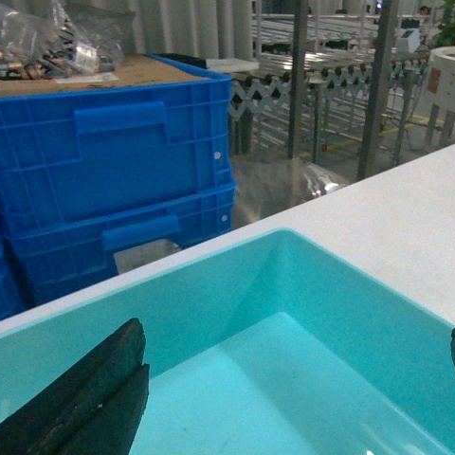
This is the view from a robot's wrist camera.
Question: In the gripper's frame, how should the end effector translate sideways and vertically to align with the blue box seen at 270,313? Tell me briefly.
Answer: You'd move 7 millimetres to the left and 197 millimetres down.

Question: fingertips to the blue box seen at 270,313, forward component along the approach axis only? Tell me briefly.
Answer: The blue box seen at 270,313: 223 millimetres.

